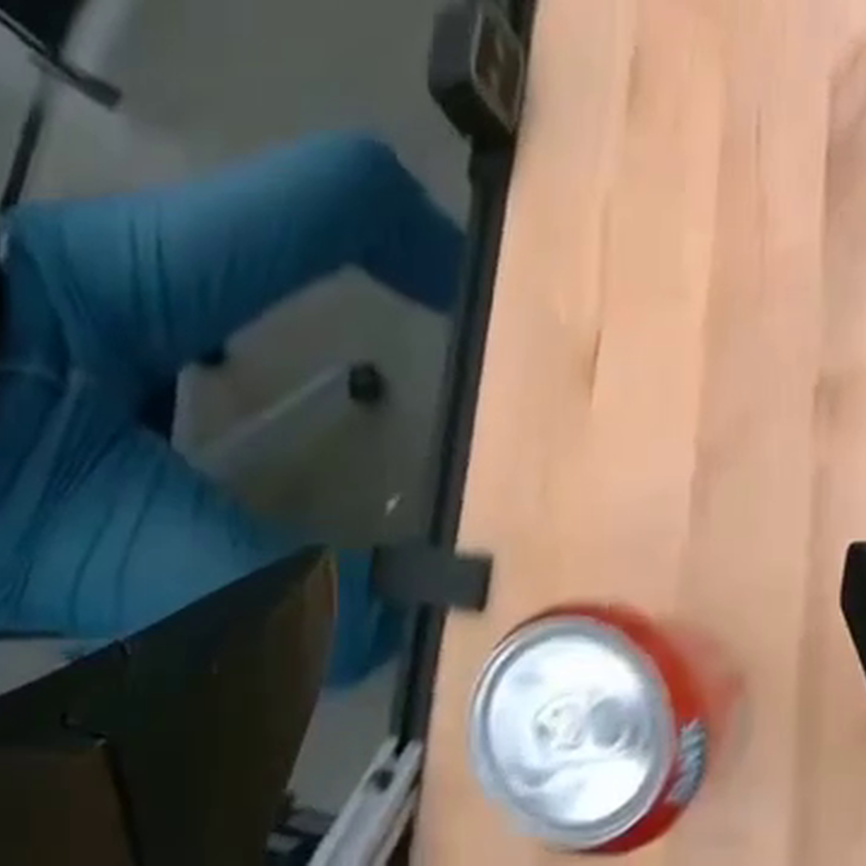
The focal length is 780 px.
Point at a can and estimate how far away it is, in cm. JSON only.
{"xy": [604, 698], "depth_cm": 19.4}
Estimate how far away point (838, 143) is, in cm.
33.5
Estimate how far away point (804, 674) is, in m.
0.289
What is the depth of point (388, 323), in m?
1.384
